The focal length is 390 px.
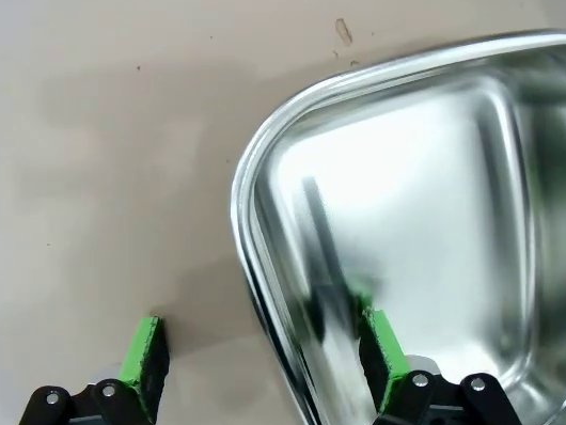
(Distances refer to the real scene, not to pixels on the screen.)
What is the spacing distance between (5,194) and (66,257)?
3.6 centimetres

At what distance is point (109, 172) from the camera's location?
12.7cm

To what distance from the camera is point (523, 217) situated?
0.15 m

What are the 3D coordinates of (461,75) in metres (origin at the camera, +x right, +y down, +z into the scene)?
(0.068, -0.052, 0.131)

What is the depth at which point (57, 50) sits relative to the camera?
4.46 inches

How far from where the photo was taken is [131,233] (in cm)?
13.4

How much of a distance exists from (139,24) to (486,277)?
0.17 meters

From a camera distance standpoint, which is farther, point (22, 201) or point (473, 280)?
point (473, 280)

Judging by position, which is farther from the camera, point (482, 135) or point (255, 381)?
point (255, 381)

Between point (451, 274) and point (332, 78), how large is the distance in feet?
0.31

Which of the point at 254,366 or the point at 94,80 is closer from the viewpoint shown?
the point at 94,80

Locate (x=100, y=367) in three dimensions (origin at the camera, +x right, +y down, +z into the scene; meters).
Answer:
(-0.080, 0.068, 0.148)

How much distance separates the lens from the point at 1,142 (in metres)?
0.12

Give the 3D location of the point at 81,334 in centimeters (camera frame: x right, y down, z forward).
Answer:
(-8.5, 5.1, 14.3)

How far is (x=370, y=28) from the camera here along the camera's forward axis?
124mm

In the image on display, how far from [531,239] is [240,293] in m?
0.13

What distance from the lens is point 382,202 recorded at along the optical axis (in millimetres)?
139

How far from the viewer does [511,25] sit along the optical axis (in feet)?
0.42

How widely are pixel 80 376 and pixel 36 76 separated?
0.13 m

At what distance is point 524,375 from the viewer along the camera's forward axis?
168 millimetres

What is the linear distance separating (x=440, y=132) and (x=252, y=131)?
0.228 ft
